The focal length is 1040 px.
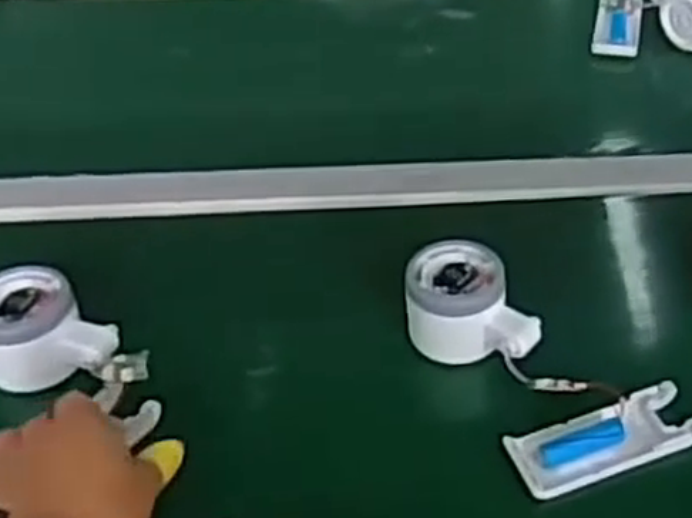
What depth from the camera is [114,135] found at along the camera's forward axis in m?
0.878

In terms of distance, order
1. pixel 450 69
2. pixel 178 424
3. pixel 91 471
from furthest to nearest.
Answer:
pixel 450 69, pixel 178 424, pixel 91 471

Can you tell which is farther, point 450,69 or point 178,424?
point 450,69

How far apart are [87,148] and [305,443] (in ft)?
1.198

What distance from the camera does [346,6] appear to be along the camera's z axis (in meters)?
0.983

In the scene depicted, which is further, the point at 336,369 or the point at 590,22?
the point at 590,22

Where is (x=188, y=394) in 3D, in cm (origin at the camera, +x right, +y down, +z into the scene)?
(-8.9, 7.7, 61.1)

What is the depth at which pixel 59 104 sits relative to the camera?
2.922 ft

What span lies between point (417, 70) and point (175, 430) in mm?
426

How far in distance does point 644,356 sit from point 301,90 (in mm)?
398

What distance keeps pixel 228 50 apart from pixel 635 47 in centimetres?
36.1

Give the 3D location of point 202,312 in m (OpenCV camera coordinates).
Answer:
(-0.082, 0.030, 0.620)

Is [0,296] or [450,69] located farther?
[450,69]

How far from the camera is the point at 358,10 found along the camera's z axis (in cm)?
97.8

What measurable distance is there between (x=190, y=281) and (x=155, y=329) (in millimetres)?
34

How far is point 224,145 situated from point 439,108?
0.599ft

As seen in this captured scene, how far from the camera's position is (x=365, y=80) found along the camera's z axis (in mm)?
905

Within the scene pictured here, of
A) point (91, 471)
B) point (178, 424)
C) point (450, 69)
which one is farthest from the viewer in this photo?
point (450, 69)

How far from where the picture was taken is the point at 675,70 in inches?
34.90

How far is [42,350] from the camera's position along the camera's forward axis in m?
0.617

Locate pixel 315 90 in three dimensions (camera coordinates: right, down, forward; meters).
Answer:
(-0.026, -0.147, 0.904)

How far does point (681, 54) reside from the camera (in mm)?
877

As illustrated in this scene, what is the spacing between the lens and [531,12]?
3.049 ft
